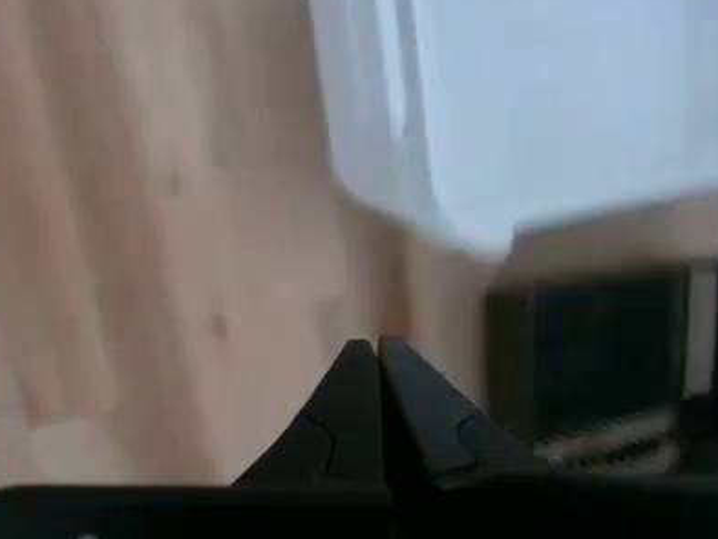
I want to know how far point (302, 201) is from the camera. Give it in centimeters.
30.3 cm.
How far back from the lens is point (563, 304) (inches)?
13.8 in.
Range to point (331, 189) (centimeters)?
30.8 cm.
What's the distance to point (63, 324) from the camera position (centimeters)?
27.2 cm.
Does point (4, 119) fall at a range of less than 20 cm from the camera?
No.
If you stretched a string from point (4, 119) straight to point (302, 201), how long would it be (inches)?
5.6 in.
